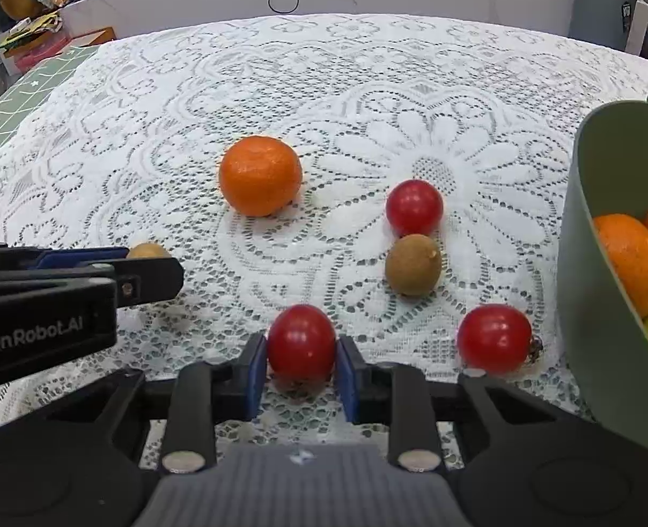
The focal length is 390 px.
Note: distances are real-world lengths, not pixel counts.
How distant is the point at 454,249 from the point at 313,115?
6.20 inches

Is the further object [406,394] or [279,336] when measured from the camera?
[279,336]

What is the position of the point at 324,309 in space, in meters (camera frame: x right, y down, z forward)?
(0.000, 0.022, 0.190)

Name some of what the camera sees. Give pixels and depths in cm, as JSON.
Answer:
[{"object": "red tomato", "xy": [302, 342], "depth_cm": 13.9}, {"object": "green bowl", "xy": [593, 265], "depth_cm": 10.7}, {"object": "orange", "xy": [260, 175], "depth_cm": 20.4}]

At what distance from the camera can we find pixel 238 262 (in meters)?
0.213

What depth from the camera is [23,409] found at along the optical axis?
16.1 centimetres

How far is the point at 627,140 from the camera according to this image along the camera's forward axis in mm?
161

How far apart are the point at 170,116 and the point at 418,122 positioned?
8.15 inches

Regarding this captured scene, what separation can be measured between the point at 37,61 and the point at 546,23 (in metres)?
2.400

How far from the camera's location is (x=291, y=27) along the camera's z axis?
41.9cm

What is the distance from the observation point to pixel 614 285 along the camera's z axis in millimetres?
94

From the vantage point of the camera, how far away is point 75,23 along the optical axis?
4.926 ft

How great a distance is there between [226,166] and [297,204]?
0.160 feet

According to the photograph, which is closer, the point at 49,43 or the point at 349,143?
the point at 349,143

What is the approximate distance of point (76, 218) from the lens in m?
0.247

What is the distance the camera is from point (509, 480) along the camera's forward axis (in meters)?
0.051

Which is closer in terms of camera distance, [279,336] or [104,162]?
[279,336]

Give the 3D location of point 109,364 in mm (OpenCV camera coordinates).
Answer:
(-107, 52, 178)
